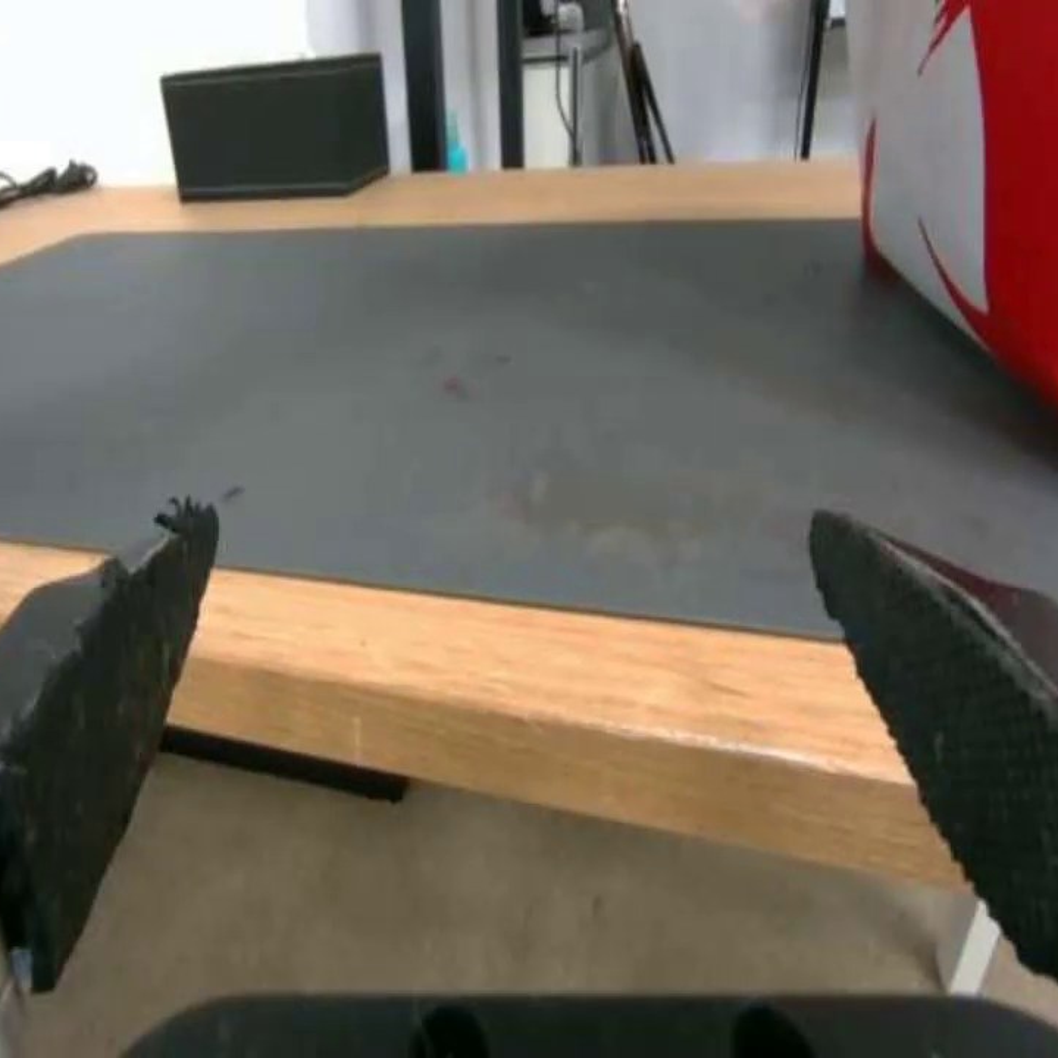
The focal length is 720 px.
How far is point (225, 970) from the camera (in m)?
1.00
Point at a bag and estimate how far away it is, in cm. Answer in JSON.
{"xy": [1008, 112], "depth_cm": 22.9}
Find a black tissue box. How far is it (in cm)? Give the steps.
Pixel: (278, 130)
Endpoints: (170, 143), (385, 121)
Apparent span = √((385 - 170)² + (143 - 121)²) = 216 px
True span ≈ 22.5 cm
Depth = focal length × true span / apparent span = 720 × 22.5 / 216 = 75.0 cm
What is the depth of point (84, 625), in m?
0.09
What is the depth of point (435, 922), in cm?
102.5
